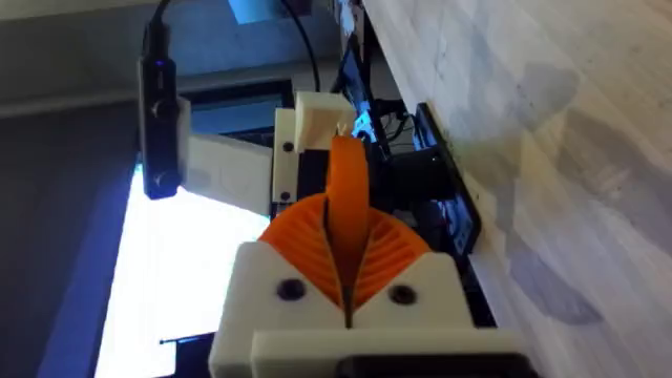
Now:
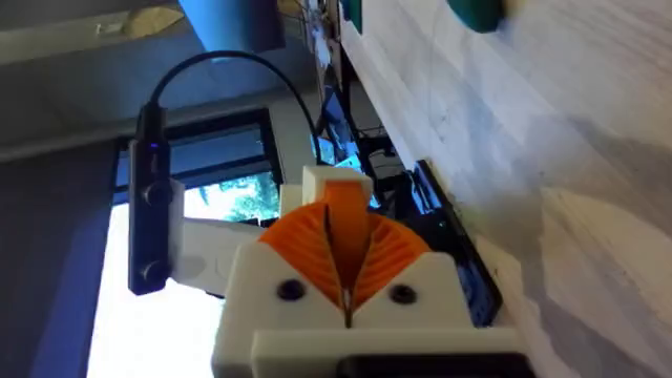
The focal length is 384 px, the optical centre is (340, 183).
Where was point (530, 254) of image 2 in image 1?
[507, 172]
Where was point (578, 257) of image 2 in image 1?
[543, 162]
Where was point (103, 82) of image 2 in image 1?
[132, 42]
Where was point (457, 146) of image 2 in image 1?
[454, 81]
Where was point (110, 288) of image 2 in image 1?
[128, 240]
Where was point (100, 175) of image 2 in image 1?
[124, 133]
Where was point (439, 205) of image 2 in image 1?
[434, 142]
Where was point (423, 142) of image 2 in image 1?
[426, 86]
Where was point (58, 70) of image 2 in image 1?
[90, 28]
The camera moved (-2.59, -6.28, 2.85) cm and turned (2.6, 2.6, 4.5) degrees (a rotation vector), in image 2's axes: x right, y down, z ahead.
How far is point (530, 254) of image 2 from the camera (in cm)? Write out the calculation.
Same point in image 1: (507, 172)
Lens distortion: small
With the camera's turn undone = (507, 172) rotated by (-2.6, -2.6, -4.5) degrees = (486, 177)
Disparity in y = 177 - 254 = -77 px
Pixels from centre = 177 - 183 = -6 px
Depth = (focal length · move down - pixels from centre · move ahead) / disparity = (384 · (-6.28) - (-6) · 2.85) / (-77) = (-2411.52 - (-17.1)) / (-77) = -2394.42 / (-77) = 31.1 cm
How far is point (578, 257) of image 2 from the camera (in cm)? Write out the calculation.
Same point in image 1: (543, 162)
Lens distortion: small
With the camera's turn undone = (543, 162) rotated by (-2.6, -2.6, -4.5) degrees = (519, 165)
Disparity in y = 165 - 257 = -92 px
Pixels from centre = 165 - 183 = -18 px
Depth = (focal length · move down - pixels from centre · move ahead) / disparity = (384 · (-6.28) - (-18) · 2.85) / (-92) = (-2411.52 - (-51.3)) / (-92) = -2360.22 / (-92) = 25.7 cm
